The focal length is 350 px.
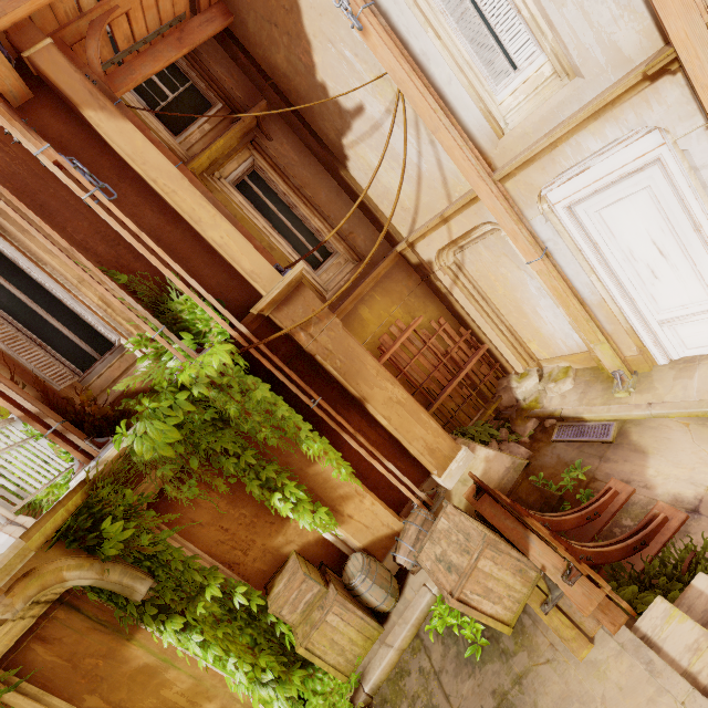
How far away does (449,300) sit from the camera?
7.79 metres

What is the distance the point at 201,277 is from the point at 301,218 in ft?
10.7

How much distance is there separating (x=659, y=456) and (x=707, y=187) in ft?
12.5

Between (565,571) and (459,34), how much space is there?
689 centimetres

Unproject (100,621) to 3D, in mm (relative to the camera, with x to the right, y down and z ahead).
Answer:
(-3323, 3496, 4633)

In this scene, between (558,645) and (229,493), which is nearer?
(558,645)

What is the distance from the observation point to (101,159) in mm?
4676

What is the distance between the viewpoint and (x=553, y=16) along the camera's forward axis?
13.5 feet

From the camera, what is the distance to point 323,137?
695 centimetres

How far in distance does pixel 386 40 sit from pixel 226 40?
11.5 ft

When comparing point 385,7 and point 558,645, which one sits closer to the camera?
point 558,645

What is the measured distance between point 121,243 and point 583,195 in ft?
21.4

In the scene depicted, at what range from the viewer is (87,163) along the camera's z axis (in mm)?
4621

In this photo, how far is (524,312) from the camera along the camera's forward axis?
7520mm

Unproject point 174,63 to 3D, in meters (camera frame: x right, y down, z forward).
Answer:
(-3.43, -5.54, 6.75)

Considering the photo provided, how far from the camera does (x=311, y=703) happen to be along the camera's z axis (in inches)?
192

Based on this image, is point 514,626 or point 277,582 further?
point 277,582

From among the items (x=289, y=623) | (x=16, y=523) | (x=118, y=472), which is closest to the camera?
(x=16, y=523)

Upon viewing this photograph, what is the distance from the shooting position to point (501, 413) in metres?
8.41

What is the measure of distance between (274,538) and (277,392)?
2234mm

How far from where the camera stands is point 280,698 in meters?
4.91

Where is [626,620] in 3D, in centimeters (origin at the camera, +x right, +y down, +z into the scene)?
(266, 260, 345)

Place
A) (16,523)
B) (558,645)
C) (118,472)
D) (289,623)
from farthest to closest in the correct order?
(289,623), (118,472), (558,645), (16,523)
